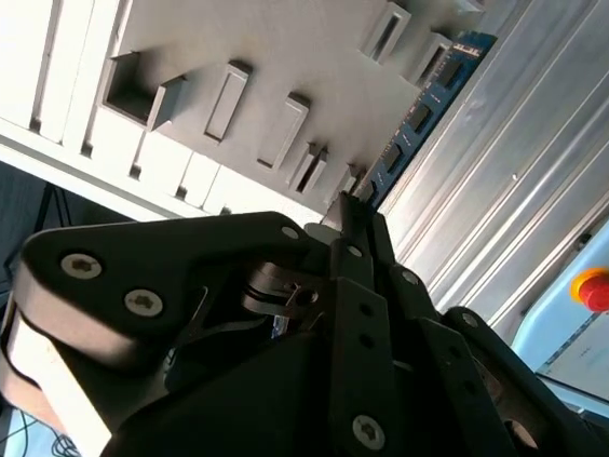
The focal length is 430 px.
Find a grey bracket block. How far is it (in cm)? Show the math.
Pixel: (383, 37)
Edges: (374, 26), (397, 39)
Size in the image = √((397 - 374)² + (39 - 26)²) = 26 px
Actual size ≈ 1.7 cm
Depth = focal length × actual size / size in the image = 430 × 1.7 / 26 = 28.1 cm
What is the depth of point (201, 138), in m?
0.324
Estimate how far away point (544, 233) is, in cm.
37.2
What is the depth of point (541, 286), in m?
0.397
